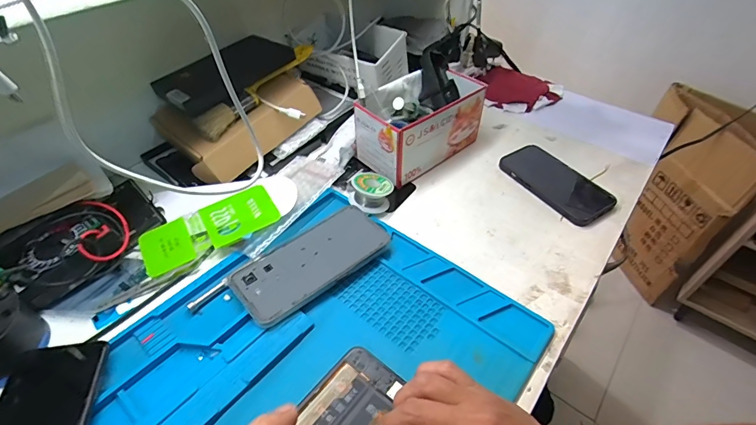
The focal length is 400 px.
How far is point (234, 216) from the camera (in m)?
0.48
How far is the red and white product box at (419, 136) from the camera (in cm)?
58.0
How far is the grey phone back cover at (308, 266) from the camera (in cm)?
44.1
